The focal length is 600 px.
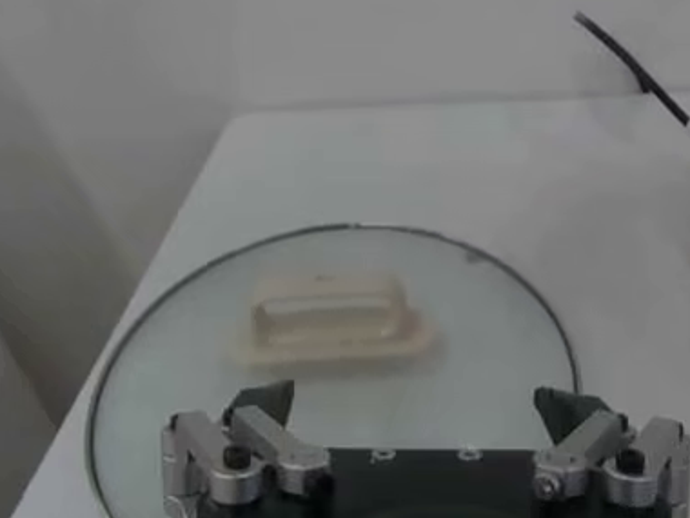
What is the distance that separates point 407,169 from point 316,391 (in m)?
0.254

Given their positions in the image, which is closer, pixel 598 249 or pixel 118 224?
pixel 598 249

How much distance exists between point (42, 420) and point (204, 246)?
0.456 m

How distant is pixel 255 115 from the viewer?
0.644 m

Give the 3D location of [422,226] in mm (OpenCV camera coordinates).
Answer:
(61, -26, 463)

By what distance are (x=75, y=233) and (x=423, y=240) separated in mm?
508

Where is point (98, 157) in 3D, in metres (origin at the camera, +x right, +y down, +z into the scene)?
(-0.278, -0.116, 0.694)

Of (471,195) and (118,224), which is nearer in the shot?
(471,195)

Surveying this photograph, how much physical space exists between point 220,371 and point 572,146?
38.0 cm

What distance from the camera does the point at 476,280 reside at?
1.327 feet

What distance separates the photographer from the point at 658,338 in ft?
1.163

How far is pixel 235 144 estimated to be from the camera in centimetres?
59.6

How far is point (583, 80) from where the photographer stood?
611 mm

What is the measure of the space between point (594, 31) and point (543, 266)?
28.1cm

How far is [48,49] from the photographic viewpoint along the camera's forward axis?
2.046 feet

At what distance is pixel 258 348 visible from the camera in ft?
1.093

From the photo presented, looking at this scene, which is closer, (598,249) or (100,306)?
(598,249)

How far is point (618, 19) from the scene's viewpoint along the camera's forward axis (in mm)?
569

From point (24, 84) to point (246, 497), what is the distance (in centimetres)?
64.0

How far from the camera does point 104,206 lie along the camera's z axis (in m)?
0.736

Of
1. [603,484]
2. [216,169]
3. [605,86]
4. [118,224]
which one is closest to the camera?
[603,484]

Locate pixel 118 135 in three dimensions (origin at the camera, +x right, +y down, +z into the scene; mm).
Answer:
(-250, -137, 677)

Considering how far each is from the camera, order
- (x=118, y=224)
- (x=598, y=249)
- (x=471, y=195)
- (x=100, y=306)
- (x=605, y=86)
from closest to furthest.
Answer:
1. (x=598, y=249)
2. (x=471, y=195)
3. (x=605, y=86)
4. (x=118, y=224)
5. (x=100, y=306)
